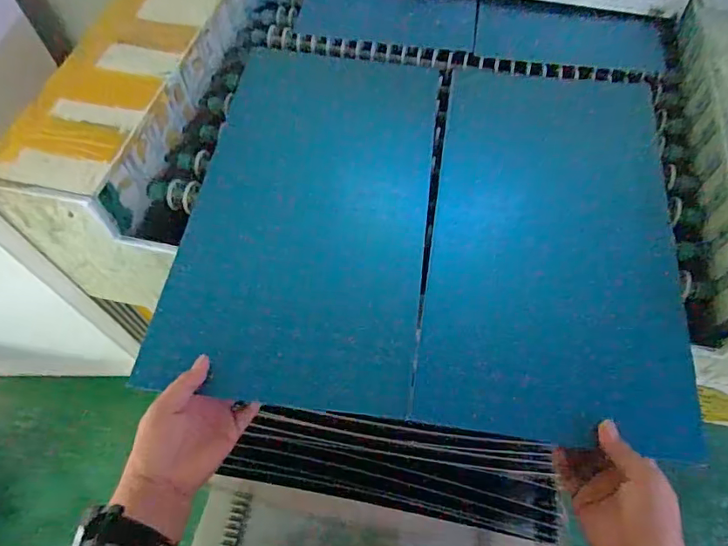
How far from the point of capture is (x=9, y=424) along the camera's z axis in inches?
55.91

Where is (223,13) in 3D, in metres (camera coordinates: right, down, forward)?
(-0.212, -0.393, 0.759)

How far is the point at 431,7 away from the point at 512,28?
13.9 cm

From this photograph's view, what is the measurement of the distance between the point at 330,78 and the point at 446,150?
0.221 meters

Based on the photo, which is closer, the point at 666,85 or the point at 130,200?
the point at 130,200

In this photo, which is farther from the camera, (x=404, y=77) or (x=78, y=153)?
(x=404, y=77)

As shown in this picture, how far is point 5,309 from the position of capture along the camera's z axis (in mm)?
1287

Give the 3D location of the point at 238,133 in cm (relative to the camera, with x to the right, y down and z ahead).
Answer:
(-17.3, -19.3, 68.7)

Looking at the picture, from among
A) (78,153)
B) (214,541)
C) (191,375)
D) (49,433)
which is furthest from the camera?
(49,433)

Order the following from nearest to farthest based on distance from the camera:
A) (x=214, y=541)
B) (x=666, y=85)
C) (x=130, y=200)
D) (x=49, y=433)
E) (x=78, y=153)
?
(x=78, y=153)
(x=130, y=200)
(x=666, y=85)
(x=214, y=541)
(x=49, y=433)

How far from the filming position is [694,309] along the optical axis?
1.869ft

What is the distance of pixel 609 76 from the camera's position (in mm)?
732

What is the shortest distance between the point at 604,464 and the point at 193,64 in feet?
2.316

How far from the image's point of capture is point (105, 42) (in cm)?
66.8

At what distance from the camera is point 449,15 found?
0.801m

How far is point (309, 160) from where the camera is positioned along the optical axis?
27.83 inches

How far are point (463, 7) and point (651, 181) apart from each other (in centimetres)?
42.5

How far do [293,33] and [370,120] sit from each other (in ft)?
0.670

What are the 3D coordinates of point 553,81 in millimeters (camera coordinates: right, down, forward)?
(290, -292, 742)

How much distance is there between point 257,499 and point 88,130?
0.642 m

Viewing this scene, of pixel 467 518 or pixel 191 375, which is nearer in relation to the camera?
pixel 191 375

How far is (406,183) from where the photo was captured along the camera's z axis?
0.700 m

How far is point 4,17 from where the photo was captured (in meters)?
0.870
